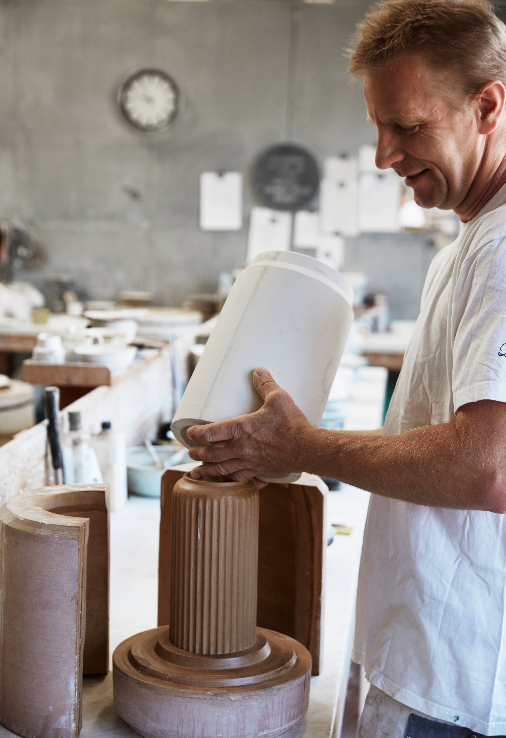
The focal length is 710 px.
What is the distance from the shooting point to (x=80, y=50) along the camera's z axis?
6.58 metres

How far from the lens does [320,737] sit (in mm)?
1025

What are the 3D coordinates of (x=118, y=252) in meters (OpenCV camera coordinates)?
(-1.29, -1.12, 6.77)

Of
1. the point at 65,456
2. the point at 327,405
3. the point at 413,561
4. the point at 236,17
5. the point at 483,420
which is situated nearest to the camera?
the point at 483,420

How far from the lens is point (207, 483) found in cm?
101

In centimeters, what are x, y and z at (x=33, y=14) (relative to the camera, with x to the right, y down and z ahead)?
(-203, -328, 654)

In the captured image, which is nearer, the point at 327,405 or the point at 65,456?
the point at 65,456

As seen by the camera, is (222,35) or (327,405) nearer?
(327,405)

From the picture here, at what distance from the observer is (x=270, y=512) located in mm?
1248

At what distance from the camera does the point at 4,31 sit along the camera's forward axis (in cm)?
658

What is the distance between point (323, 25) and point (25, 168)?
3.08 meters

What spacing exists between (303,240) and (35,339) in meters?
3.07

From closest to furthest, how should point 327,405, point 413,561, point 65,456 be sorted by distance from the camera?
point 413,561 → point 65,456 → point 327,405

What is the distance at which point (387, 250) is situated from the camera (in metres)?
6.65

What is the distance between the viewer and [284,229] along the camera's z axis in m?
6.66

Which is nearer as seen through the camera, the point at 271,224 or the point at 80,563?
the point at 80,563

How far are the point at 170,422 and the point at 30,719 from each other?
2.04 meters

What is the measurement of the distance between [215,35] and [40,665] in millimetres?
6533

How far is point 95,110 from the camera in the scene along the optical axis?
6664 millimetres

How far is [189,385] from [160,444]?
154cm

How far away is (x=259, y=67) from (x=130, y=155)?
4.71 ft

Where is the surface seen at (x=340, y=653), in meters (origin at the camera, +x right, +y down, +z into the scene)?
(0.16, 0.54, 1.33)

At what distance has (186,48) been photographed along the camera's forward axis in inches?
256
